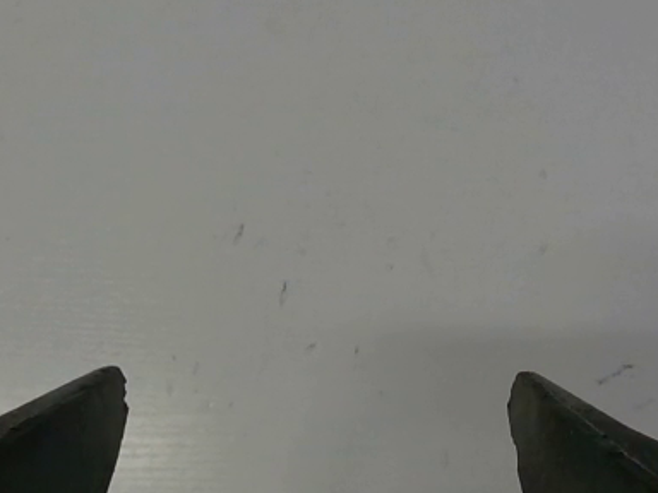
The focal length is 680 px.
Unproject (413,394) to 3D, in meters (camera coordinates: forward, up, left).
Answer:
(0.284, -0.064, -0.036)

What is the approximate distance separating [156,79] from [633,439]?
309mm

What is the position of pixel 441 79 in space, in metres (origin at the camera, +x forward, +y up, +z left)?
(0.348, 0.084, -0.057)

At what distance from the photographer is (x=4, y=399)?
289 millimetres

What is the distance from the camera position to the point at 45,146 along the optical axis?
0.340 metres

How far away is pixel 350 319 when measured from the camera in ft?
0.979

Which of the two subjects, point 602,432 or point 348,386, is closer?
point 602,432

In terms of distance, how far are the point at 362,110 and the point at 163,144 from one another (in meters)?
0.100

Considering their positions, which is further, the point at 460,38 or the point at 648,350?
the point at 460,38

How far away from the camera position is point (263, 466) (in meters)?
0.274

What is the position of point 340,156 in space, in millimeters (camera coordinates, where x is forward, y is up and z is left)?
(332, 43, -5)

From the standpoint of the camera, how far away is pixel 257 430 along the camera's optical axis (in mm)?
280

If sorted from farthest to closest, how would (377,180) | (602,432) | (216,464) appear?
(377,180) → (216,464) → (602,432)

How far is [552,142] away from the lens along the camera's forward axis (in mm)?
331

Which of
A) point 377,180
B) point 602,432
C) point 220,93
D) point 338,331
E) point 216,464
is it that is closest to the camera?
point 602,432

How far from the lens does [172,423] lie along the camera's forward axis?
283 millimetres

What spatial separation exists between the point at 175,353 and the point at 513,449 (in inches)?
5.93

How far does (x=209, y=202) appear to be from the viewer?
1.064ft

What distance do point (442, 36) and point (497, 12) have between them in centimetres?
3.3

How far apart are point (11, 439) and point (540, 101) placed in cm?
30.3

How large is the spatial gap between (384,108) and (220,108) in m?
0.082

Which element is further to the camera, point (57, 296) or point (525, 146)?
point (525, 146)

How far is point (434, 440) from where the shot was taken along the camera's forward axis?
276 mm
